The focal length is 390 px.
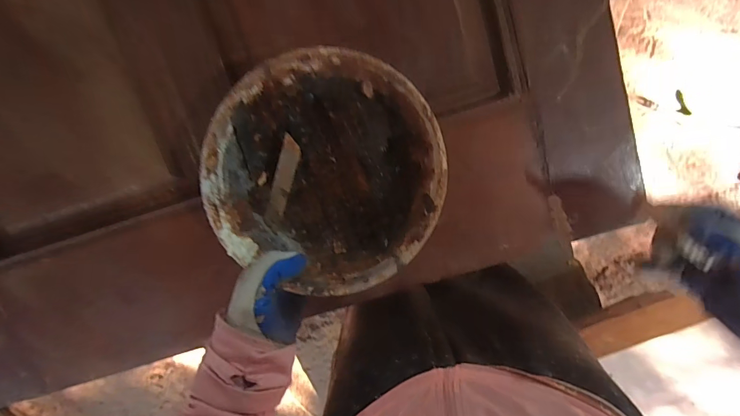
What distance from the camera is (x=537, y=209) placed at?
40.7 cm

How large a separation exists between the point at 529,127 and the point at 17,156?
55.2cm

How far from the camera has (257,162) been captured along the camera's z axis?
38.5 centimetres

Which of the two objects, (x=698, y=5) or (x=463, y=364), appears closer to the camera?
(x=463, y=364)

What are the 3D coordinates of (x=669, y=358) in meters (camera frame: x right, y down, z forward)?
(0.660, 0.331, 0.856)

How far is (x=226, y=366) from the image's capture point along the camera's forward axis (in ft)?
1.040

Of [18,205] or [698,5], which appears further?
[698,5]

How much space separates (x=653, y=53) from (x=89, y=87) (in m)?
1.317

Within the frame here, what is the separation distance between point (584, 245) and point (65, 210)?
4.126ft

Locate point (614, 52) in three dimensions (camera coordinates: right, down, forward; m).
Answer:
(0.240, -0.153, 0.381)

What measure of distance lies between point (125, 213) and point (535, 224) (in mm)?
453

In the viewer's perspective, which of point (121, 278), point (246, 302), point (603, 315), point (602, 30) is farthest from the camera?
point (603, 315)

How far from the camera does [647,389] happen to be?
0.898 meters

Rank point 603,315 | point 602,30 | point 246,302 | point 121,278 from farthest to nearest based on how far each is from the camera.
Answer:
point 603,315
point 121,278
point 602,30
point 246,302

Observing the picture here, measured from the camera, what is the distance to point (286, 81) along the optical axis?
35.7 cm

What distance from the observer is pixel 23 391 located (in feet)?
1.636

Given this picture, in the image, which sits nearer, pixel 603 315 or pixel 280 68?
pixel 280 68

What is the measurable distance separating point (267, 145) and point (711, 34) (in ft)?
4.353

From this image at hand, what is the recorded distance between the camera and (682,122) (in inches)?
43.45

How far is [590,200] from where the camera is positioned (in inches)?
16.14

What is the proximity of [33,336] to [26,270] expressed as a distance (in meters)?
0.085

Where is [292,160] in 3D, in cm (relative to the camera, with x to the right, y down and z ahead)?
(-7.3, -4.4, 36.5)

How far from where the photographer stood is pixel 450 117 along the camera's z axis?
0.400 m
